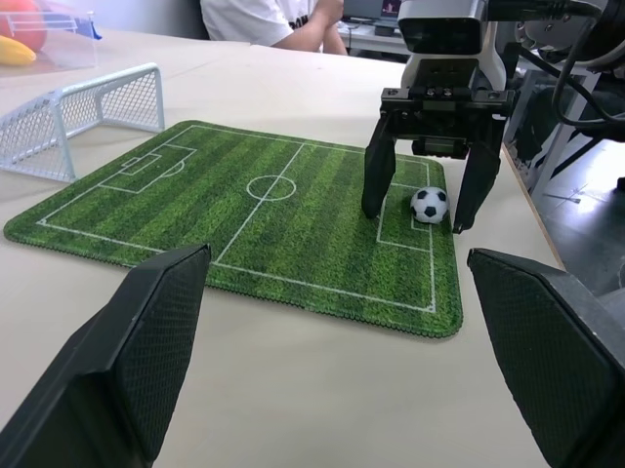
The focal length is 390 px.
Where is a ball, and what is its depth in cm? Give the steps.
Pixel: (428, 204)
Edges: (409, 204), (448, 204)
Size in pixels = 448 − 409 = 39 px
Real size ≈ 2.3 cm
Depth = focal length × real size / size in pixels = 390 × 2.3 / 39 = 23.0 cm
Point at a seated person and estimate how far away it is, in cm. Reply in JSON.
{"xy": [274, 19], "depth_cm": 112.5}
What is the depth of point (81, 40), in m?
0.53
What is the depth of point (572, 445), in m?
0.06
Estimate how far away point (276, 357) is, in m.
0.15
